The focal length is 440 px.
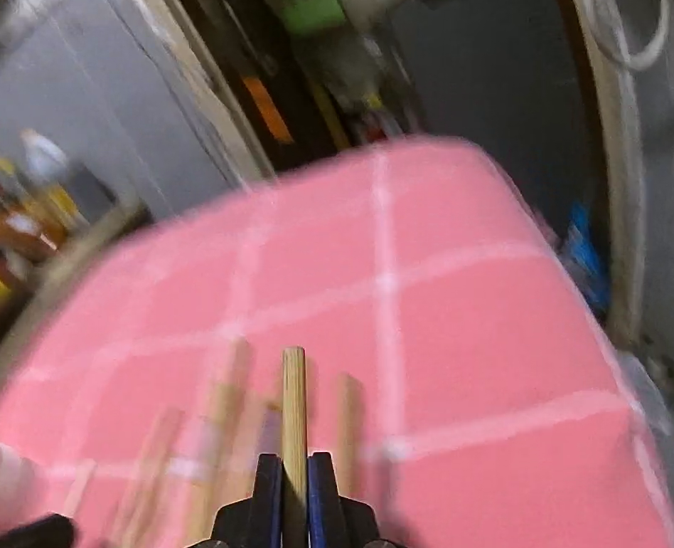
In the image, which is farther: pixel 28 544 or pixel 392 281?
pixel 392 281

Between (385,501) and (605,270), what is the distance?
3.398 ft

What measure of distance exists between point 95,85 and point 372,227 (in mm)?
705

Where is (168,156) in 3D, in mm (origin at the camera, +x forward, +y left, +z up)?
(787, 316, 237)

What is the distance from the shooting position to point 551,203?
3.754 ft

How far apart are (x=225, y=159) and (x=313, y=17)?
3.913 ft

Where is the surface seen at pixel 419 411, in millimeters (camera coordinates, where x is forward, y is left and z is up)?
(176, -36, -57)

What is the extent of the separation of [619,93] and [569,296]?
69.4cm

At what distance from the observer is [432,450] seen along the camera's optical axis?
0.16m

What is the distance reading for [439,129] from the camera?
1.07 meters

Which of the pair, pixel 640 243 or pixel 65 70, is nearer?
pixel 65 70

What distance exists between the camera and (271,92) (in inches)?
53.01

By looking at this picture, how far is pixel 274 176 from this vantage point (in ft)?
2.82

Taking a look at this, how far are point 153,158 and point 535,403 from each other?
2.671 ft

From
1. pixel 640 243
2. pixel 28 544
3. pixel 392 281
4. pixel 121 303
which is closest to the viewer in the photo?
pixel 28 544

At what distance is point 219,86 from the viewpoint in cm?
73.8

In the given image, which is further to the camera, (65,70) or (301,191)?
(65,70)

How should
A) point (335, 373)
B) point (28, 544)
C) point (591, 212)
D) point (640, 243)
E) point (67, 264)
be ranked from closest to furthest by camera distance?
1. point (28, 544)
2. point (335, 373)
3. point (67, 264)
4. point (640, 243)
5. point (591, 212)

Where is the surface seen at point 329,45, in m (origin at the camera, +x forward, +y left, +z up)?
(1.759, 0.006, 1.020)

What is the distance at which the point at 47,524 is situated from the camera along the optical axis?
14.0 cm

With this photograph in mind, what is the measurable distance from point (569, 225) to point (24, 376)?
1.32 m

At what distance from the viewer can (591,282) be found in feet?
3.23

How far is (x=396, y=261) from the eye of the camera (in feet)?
0.85
